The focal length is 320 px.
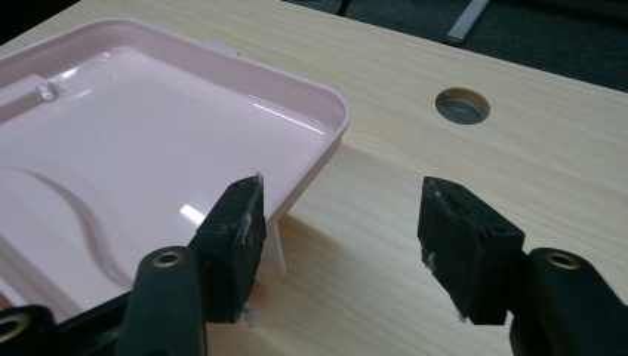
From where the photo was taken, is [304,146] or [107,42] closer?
[304,146]

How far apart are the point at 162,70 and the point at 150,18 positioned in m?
0.26

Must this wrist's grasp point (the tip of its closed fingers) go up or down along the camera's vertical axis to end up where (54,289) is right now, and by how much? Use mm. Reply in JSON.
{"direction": "down", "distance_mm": 33}

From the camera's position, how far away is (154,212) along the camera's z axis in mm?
161

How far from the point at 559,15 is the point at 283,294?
1.80 metres

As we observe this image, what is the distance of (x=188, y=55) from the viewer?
0.22 metres

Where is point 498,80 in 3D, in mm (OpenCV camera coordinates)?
(186, -98, 323)

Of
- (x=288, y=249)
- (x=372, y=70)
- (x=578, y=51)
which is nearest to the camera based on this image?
(x=288, y=249)

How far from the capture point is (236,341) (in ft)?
0.68

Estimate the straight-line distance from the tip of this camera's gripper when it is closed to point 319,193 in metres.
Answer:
0.15

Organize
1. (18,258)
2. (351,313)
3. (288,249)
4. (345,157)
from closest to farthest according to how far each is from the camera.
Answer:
(18,258) → (351,313) → (288,249) → (345,157)

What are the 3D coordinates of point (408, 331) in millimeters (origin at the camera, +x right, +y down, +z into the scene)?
(60, 98, 204)

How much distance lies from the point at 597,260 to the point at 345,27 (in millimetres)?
332

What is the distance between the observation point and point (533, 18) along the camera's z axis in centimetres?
140.8

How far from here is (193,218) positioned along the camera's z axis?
6.29 inches

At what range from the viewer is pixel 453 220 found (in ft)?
0.26

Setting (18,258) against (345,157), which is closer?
(18,258)

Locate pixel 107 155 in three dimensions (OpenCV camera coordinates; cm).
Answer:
(-11.9, -1.3, 18.5)

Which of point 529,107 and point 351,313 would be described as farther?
point 529,107

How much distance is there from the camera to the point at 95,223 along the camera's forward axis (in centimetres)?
15.4

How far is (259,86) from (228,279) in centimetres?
15.9

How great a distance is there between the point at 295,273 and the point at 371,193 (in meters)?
0.09

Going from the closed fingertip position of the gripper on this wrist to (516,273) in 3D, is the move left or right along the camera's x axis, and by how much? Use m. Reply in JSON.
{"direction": "right", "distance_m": 0.035}

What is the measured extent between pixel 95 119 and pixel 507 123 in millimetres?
327

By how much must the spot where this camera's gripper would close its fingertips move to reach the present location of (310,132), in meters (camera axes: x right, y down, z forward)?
(-0.011, -0.033, 0.081)

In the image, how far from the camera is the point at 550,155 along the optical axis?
270 mm

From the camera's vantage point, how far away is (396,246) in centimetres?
23.5
